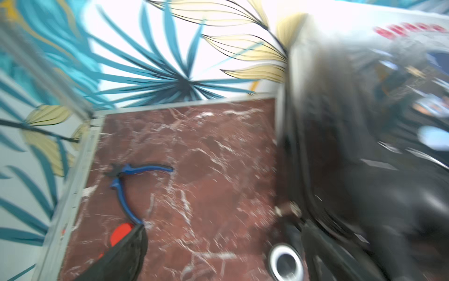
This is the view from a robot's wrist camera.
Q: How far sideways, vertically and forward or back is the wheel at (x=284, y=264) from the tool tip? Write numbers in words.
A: right by eleven centimetres, down by twenty-three centimetres and forward by ten centimetres
